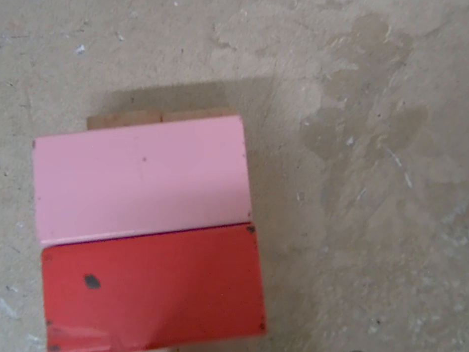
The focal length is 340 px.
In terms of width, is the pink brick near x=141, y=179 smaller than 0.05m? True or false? true
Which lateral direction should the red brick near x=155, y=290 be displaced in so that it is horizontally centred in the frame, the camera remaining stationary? right
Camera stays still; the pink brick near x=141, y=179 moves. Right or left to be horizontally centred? right
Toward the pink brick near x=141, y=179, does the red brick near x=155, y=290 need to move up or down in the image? up
